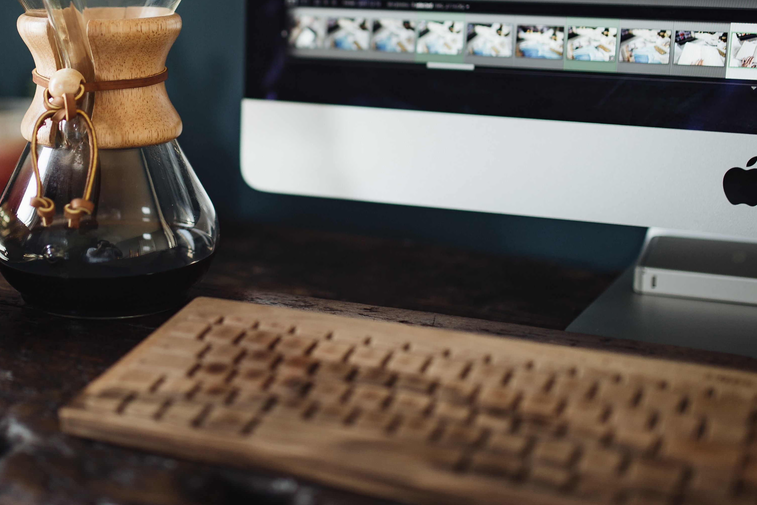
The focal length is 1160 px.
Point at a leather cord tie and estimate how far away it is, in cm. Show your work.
Location: (58, 117)
Edges: (67, 69), (67, 225)
Apparent span = 225 - 69 = 156 px
Real span ≈ 8.5 cm
Distance = focal length · real span / apparent span = 1160 · 8.5 / 156 = 63.2 cm
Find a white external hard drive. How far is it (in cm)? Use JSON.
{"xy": [740, 272], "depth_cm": 76.9}
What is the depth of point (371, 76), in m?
0.786
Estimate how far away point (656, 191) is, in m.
0.730
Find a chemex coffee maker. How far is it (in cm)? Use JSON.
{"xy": [102, 126], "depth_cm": 64.6}
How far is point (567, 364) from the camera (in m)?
0.567
